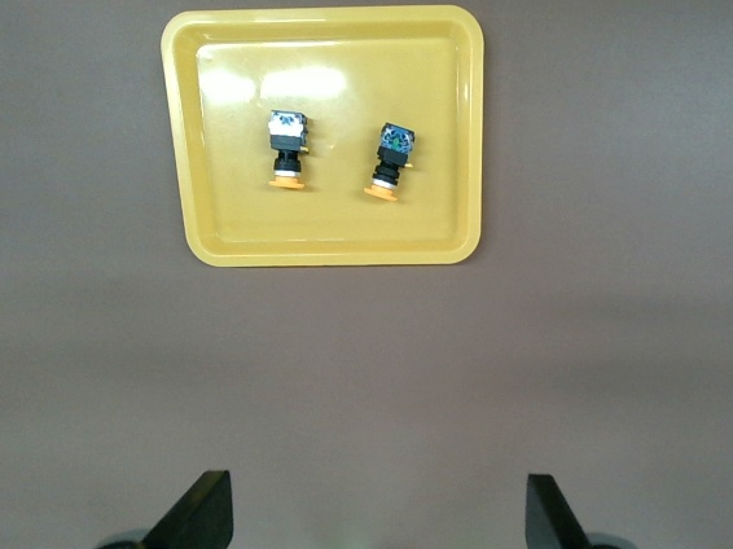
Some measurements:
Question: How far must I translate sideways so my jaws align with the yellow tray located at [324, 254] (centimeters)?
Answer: 9 cm left.

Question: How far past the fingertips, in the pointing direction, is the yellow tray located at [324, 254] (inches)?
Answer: Roughly 17 in.

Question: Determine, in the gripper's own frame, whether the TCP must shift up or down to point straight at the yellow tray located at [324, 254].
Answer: Up.

